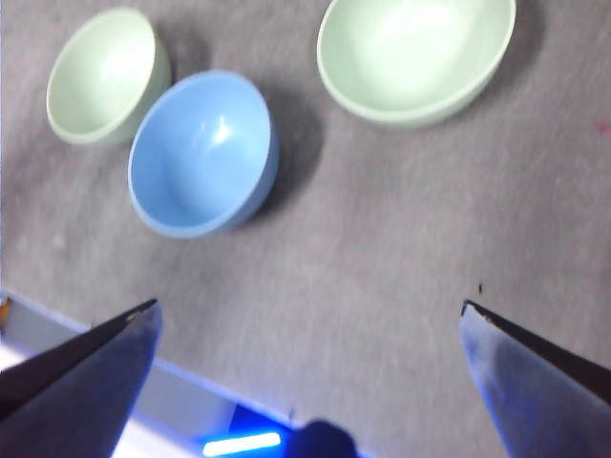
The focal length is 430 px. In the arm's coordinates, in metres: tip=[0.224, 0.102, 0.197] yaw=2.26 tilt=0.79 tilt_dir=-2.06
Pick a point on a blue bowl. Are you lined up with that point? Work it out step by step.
Blue bowl: pixel (202, 150)
Going straight down, the gripper lands at: (406, 351)
Offset right in the picture ~ -0.178 m
Offset up in the picture ~ 0.185 m
Picture right, in the arm's axes = (cos(yaw), sin(yaw)) = (cos(2.26), sin(2.26)) = (-0.636, 0.772)
Picture up, in the arm's axes = (-sin(yaw), cos(yaw)) = (-0.772, -0.636)
Move = offset right * picture right + offset up * picture up = -0.178 * (-0.636, 0.772) + 0.185 * (-0.772, -0.636) = (-0.030, -0.255) m
Target = tip + move = (0.224, 0.102) + (-0.030, -0.255) = (0.194, -0.153) m
Length of the move = sqrt((-0.030)**2 + (-0.255)**2) = 0.257 m
Lined up (within 0.02 m)? 0.257 >= 0.02, so no
